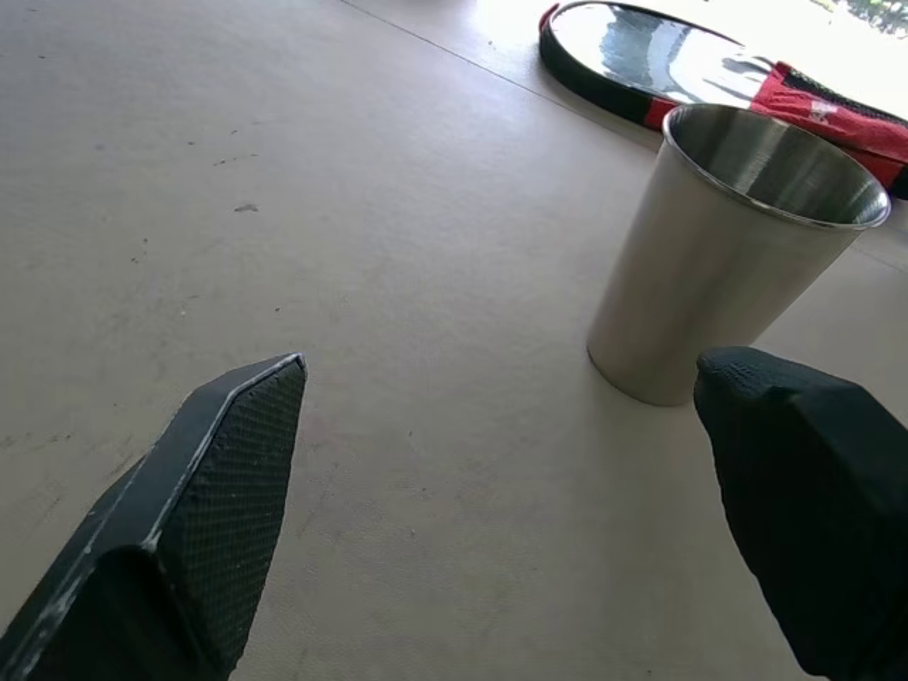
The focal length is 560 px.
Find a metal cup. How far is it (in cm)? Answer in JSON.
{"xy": [752, 205], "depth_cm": 13.7}
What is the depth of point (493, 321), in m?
0.196
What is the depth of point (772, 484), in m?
0.074
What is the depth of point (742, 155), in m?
0.176
